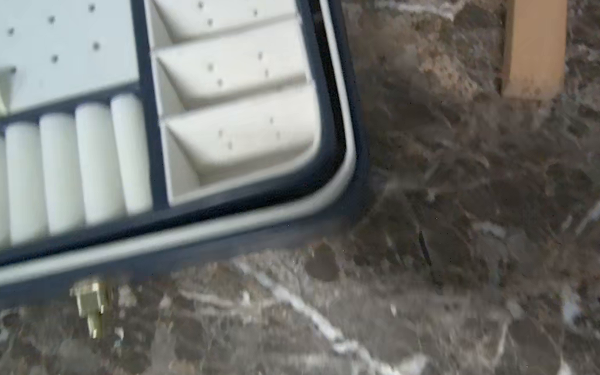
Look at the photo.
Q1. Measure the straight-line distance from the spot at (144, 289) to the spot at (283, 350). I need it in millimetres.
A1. 73 mm

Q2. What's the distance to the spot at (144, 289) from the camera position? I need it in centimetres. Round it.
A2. 20 cm

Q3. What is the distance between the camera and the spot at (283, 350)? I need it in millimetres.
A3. 184 mm

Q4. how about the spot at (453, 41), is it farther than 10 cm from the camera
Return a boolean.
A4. true

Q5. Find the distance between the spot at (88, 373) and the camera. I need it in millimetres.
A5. 203 mm

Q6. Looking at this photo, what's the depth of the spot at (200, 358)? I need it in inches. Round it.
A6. 8 in

